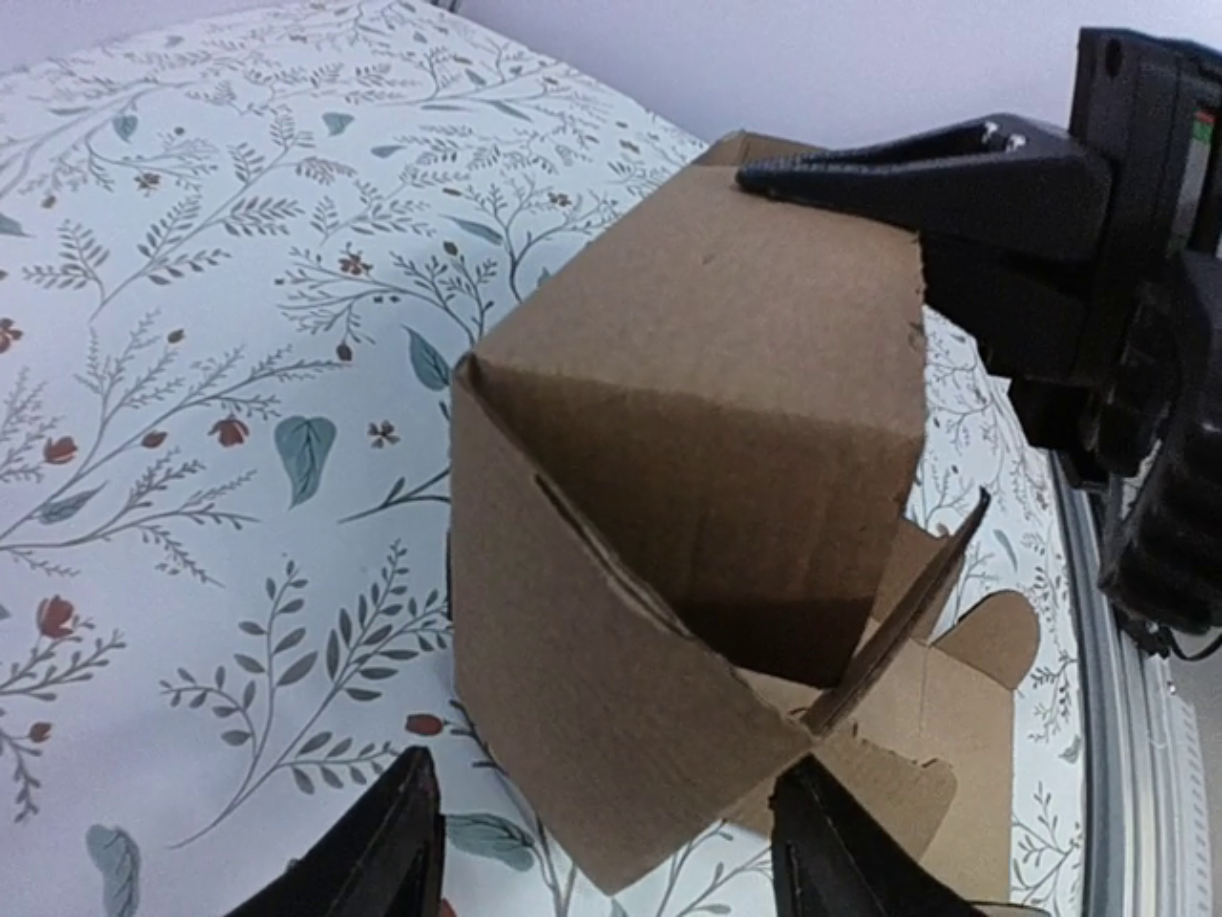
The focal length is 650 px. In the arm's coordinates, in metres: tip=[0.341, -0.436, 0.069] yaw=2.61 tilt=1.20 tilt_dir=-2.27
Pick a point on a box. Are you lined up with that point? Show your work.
Box: at (697, 597)
Going straight down, the gripper lands at: (498, 834)
Gap right in the image ~ 0.001 m
Gap up in the image ~ 0.020 m
Image right, in the arm's axes = (cos(yaw), sin(yaw)) = (cos(2.61), sin(2.61)) = (-0.862, 0.507)
Image up, in the arm's axes = (-sin(yaw), cos(yaw)) = (-0.507, -0.862)
Move = gap right * image right + gap up * image up = 0.001 * (-0.862, 0.507) + 0.020 * (-0.507, -0.862) = (-0.011, -0.017) m
Target = tip + move = (0.341, -0.436) + (-0.011, -0.017) = (0.330, -0.453) m
Length of the move = sqrt((-0.011)**2 + (-0.017)**2) = 0.02025 m
Lined up (within 0.02 m)? 0.02025 >= 0.02, so no
